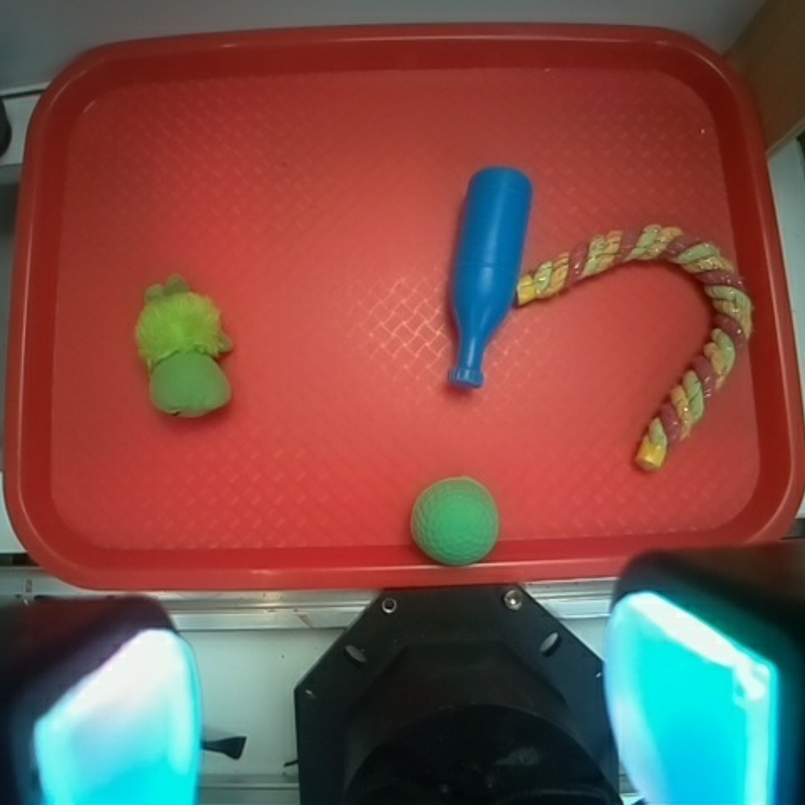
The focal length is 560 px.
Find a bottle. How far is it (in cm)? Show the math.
Pixel: (487, 269)
Opposite edges: (466, 388), (503, 168)
Apparent span = sqrt((503 - 466)^2 + (388 - 168)^2) = 223 px
Physical span: about 11.0 cm
Distance = focal length * physical span / apparent span = 560 * 11.0 / 223 = 27.6 cm
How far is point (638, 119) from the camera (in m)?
0.30
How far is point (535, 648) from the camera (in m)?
0.26
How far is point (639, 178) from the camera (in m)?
0.30
